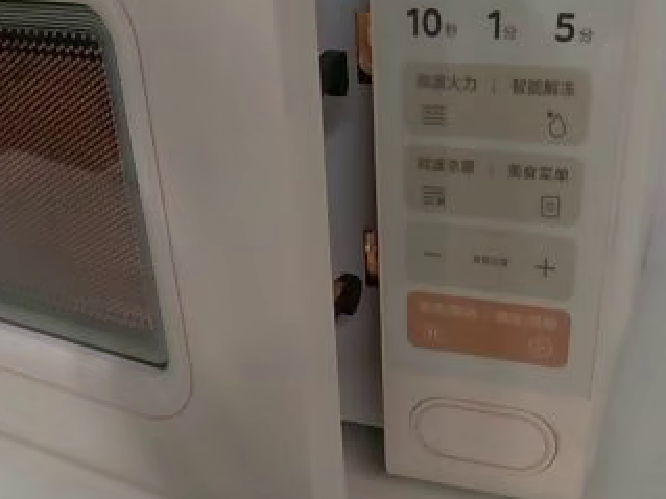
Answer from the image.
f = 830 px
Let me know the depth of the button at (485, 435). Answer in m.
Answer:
0.304 m
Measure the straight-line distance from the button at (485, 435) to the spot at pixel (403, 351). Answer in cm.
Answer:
4.5 cm
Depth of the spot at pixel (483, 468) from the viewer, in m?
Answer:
0.312 m
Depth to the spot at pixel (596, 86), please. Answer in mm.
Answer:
242 mm
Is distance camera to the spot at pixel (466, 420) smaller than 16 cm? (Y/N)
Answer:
N
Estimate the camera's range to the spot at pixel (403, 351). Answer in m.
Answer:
0.304 m
